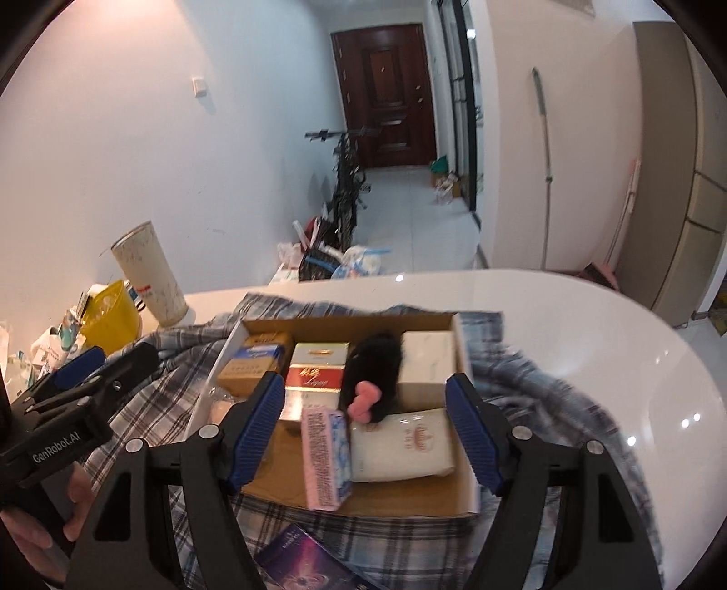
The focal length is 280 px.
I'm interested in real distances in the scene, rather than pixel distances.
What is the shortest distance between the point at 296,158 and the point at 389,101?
2.15 metres

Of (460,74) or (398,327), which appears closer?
(398,327)

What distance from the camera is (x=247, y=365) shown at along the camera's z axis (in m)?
0.25

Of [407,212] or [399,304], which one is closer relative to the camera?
[399,304]

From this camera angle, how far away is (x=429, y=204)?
248.5cm

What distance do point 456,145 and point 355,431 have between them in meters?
2.95

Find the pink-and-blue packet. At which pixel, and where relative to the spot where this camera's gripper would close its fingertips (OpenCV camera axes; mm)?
(327, 459), offset (-23, 63, 28)

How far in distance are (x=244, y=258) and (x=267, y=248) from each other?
25.3 cm

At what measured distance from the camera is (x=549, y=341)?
0.892 feet

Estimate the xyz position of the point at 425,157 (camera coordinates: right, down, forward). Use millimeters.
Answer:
(875, -2037, 3467)

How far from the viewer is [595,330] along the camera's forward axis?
26.5cm

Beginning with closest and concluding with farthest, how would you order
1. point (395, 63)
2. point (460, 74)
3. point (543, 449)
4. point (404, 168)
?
point (543, 449), point (460, 74), point (395, 63), point (404, 168)

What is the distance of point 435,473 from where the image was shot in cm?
17.1

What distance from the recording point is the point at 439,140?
308.6 centimetres

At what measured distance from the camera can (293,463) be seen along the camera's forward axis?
21.0cm

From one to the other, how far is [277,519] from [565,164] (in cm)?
157.5

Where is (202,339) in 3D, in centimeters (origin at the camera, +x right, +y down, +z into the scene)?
(-20.1, 4.6, 30.7)

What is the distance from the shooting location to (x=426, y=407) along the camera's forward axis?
8.34 inches
